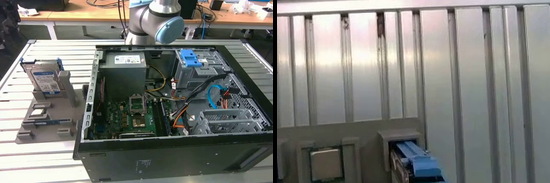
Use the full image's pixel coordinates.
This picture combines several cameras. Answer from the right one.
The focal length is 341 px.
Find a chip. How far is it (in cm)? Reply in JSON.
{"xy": [328, 163], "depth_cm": 35.5}
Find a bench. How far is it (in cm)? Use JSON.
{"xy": [529, 140], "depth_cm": 38.5}
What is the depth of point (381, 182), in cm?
36.4
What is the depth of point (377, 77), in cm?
37.6
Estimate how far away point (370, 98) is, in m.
0.376
